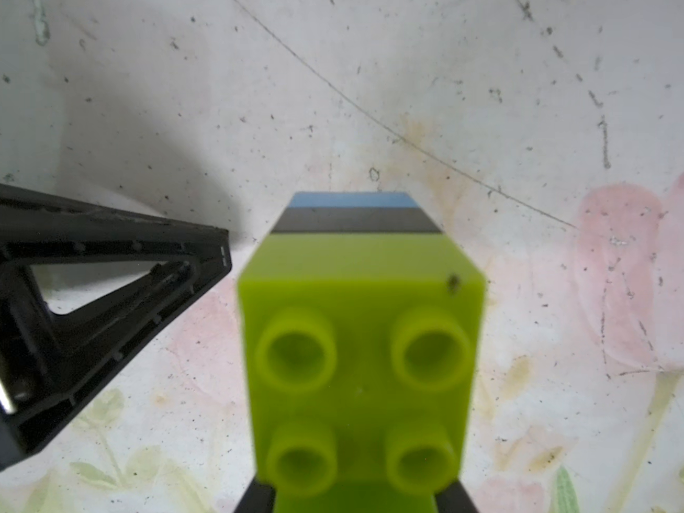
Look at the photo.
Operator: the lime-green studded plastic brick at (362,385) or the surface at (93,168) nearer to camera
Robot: The lime-green studded plastic brick at (362,385)
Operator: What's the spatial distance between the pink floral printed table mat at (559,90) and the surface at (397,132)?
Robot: Approximately 6.0 cm
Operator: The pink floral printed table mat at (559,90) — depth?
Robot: Approximately 12.9 cm
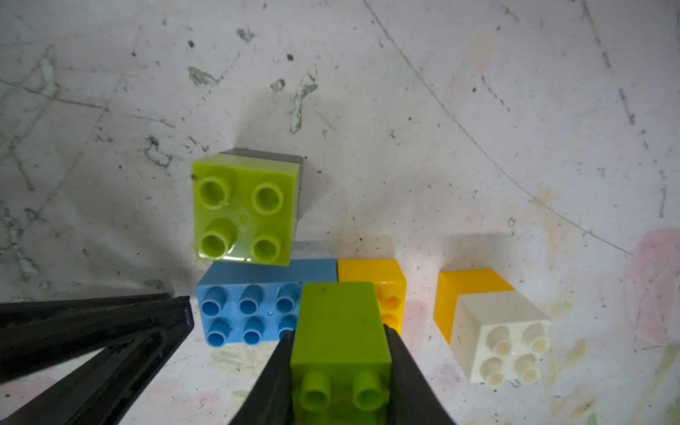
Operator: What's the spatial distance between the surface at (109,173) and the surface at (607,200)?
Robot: Approximately 24.8 cm
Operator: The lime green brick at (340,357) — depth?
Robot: Approximately 8.1 cm
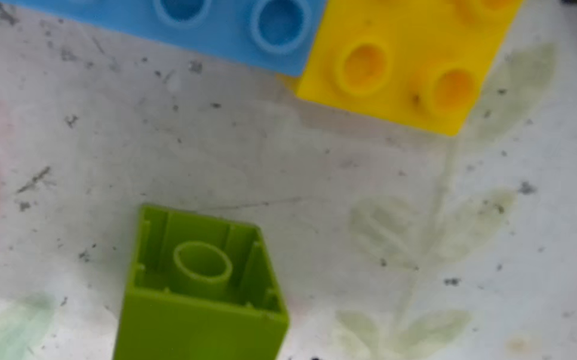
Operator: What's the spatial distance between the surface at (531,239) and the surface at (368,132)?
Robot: Approximately 5.5 cm
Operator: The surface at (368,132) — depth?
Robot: Approximately 10.5 cm
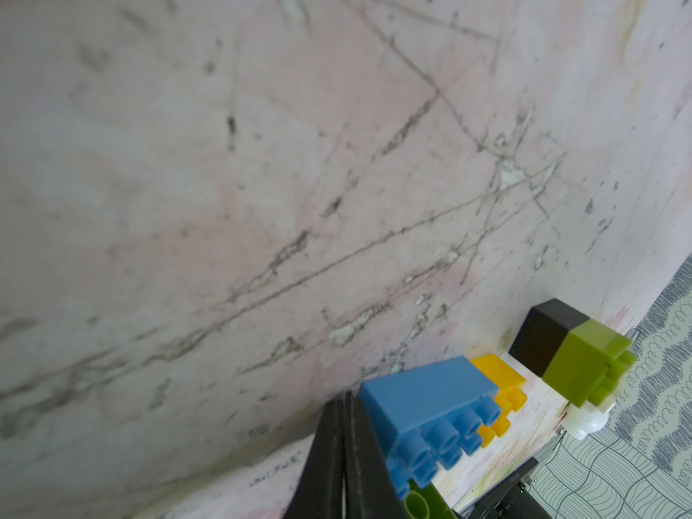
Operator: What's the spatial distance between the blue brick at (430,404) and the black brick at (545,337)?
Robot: Approximately 9.7 cm
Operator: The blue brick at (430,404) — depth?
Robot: Approximately 9.8 cm
